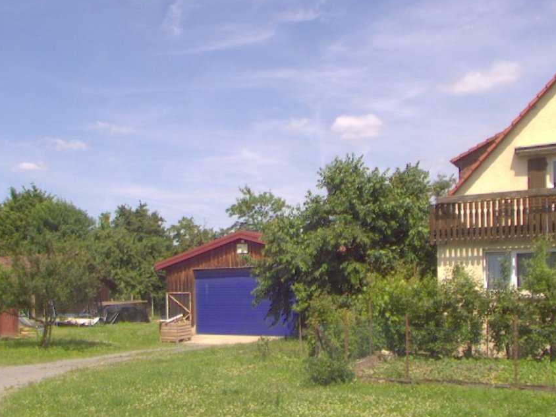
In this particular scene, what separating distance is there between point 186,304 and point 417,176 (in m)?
13.1

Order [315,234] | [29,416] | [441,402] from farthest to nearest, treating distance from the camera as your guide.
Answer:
[315,234]
[441,402]
[29,416]

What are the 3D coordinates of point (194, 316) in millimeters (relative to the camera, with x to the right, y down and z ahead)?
(-4289, 5323, 32686)

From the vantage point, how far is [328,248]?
23.5m

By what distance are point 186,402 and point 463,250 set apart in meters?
11.7

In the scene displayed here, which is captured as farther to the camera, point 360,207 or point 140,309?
point 140,309

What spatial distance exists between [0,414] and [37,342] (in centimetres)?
1419

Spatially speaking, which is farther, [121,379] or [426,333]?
[426,333]

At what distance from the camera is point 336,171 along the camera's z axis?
2636 cm

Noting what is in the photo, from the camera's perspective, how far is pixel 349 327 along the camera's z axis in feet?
55.3

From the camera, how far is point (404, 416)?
9315 millimetres

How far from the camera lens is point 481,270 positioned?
19.3 metres

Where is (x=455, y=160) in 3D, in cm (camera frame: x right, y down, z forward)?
(608, -154, 2334)

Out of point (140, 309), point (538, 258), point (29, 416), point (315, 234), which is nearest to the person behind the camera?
point (29, 416)

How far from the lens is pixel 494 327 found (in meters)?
17.4

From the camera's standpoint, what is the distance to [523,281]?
1889cm

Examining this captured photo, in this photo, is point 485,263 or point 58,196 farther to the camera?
point 58,196

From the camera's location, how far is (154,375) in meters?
13.5

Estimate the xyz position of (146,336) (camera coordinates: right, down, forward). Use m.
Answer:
(-6.33, 5.91, 30.23)

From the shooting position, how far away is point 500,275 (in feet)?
63.7

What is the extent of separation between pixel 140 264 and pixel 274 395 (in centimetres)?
4119

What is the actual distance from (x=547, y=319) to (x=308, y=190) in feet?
34.8

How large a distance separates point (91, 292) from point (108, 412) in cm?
1662
